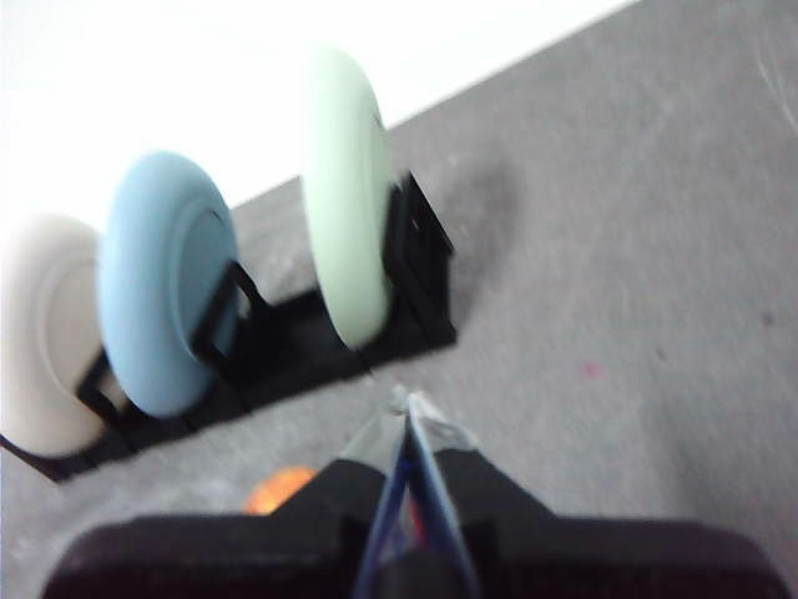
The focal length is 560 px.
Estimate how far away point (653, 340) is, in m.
0.311
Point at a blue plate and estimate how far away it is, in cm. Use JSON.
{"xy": [167, 250], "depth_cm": 37.2}
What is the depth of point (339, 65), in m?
0.327
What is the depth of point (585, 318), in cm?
34.6
